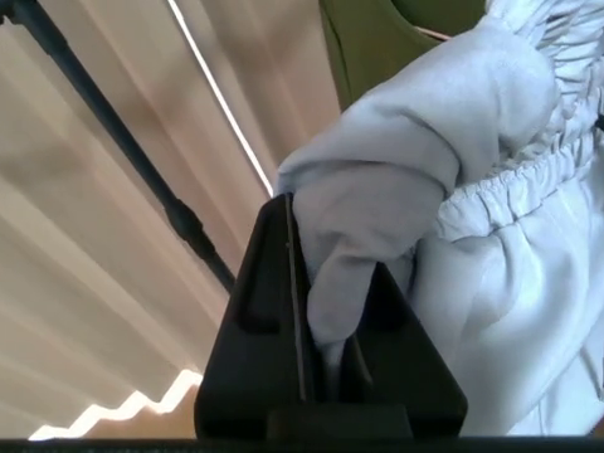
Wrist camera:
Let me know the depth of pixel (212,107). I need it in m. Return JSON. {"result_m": 0.663}
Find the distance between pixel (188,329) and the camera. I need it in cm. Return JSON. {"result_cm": 104.9}
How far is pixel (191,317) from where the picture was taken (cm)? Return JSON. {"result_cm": 102.3}
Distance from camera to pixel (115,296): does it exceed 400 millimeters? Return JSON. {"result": true}
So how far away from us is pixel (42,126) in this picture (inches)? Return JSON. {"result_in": 23.9}
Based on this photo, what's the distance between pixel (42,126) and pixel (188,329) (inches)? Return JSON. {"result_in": 24.5}
